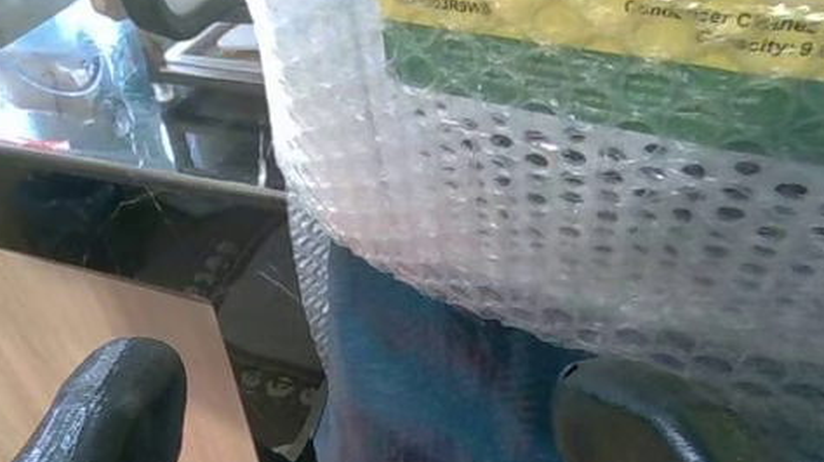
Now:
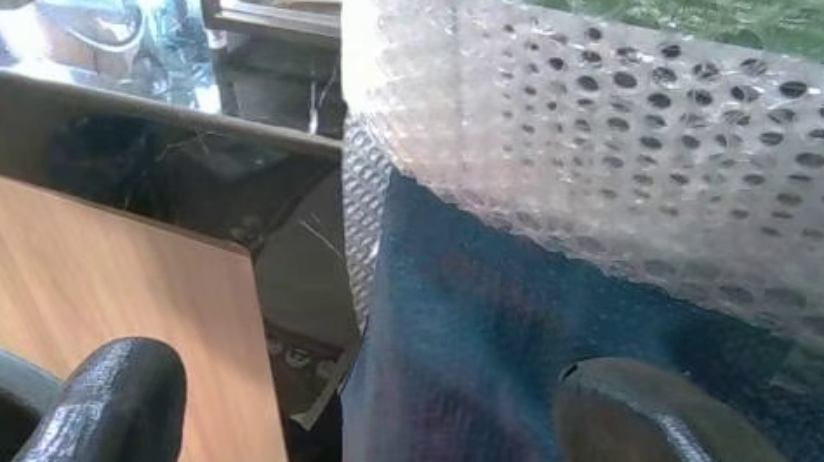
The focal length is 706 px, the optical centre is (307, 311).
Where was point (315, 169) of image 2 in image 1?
[267, 219]
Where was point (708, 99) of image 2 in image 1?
[618, 180]
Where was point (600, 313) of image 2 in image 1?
[543, 375]
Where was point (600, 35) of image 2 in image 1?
[505, 123]
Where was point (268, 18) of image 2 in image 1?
[212, 70]
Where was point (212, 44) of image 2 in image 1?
[160, 97]
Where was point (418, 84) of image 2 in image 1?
[339, 164]
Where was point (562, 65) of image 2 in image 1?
[474, 148]
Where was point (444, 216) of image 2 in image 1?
[383, 284]
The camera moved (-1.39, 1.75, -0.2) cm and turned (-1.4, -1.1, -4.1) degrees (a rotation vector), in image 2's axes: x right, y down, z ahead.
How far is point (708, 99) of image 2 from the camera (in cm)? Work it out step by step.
In image 1: (618, 180)
Lens distortion: small
Corrected for the turn = (618, 180) rotated by (1.4, 1.1, 4.1) degrees = (645, 184)
Disparity in y = 184 - 99 = 85 px
Pixels from centre = 184 - 311 = -127 px
Depth = (focal length * move down - pixels from centre * move ahead) / disparity = (706 * 1.75 - (-127) * (-0.2)) / 85 = (1235.5 - 25.4) / 85 = 1210.1 / 85 = 14.2 cm
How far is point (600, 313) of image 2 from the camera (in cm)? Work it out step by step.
In image 1: (543, 375)
Lens distortion: small
Corrected for the turn = (543, 375) rotated by (1.4, 1.1, 4.1) degrees = (553, 375)
Disparity in y = 375 - 313 = 62 px
Pixels from centre = 375 - 311 = 64 px
Depth = (focal length * move down - pixels from centre * move ahead) / disparity = (706 * 1.75 - 64 * (-0.2)) / 62 = (1235.5 - (-12.8)) / 62 = 1248.3 / 62 = 20.1 cm
